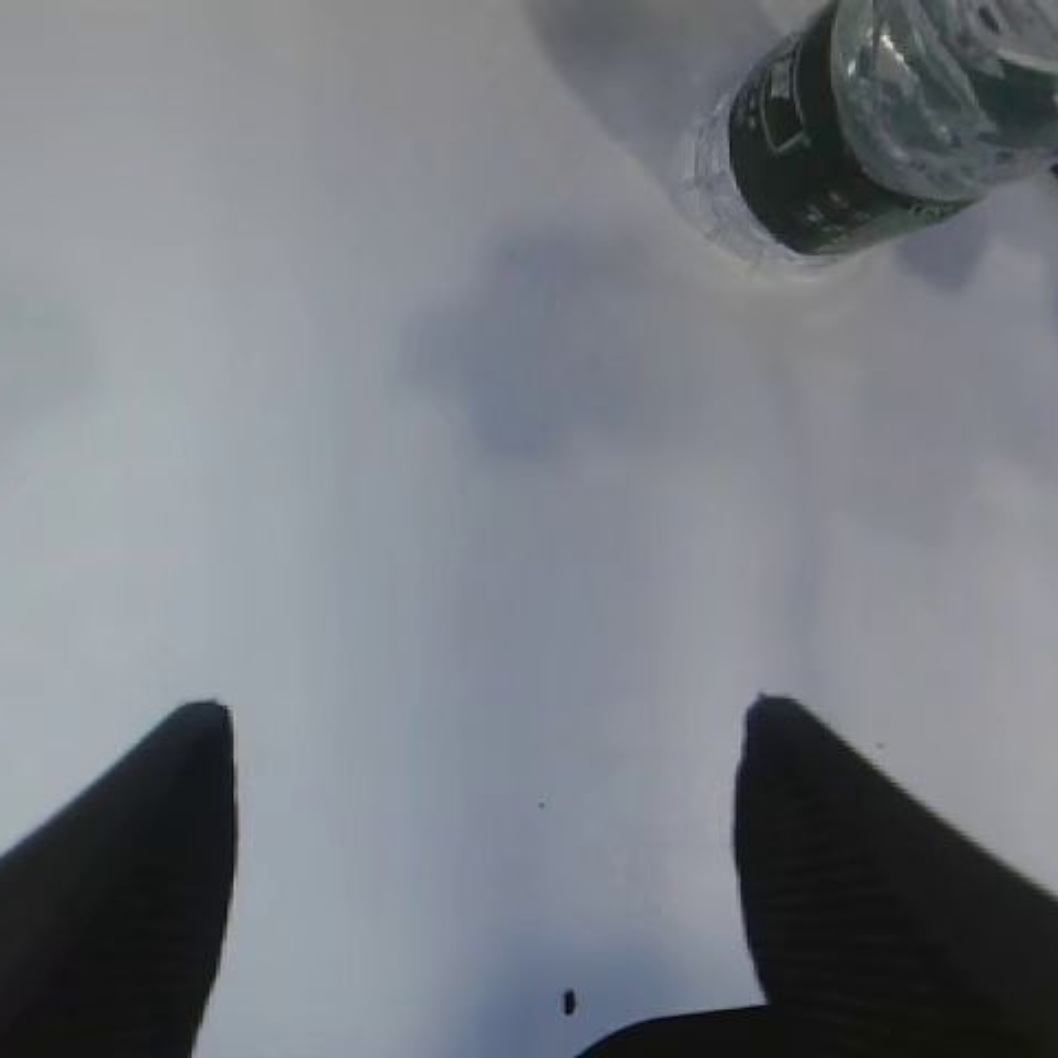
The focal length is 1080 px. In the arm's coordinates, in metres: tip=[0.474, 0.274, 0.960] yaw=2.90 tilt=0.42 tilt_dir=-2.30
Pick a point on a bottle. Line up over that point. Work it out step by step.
Bottle: pixel (900, 109)
Going straight down, the gripper lands at: (346, 616)
Gap right in the picture ≈ 0.103 m
Gap up in the picture ≈ 0.112 m
Picture right, in the arm's axes = (cos(yaw), sin(yaw)) = (cos(2.90), sin(2.90)) = (-0.971, 0.239)
Picture up, in the arm's axes = (-sin(yaw), cos(yaw)) = (-0.239, -0.971)
Move = gap right × picture right + gap up × picture up = 0.103 × (-0.971, 0.239) + 0.112 × (-0.239, -0.971) = (-0.127, -0.084) m
Goal = tip + move = (0.474, 0.274) + (-0.127, -0.084) = (0.347, 0.190) m
Distance to move = √((-0.127)² + (-0.084)²) = 0.152 m
Lined up before moving (within 0.02 m)? 0.152 ≥ 0.02, so no
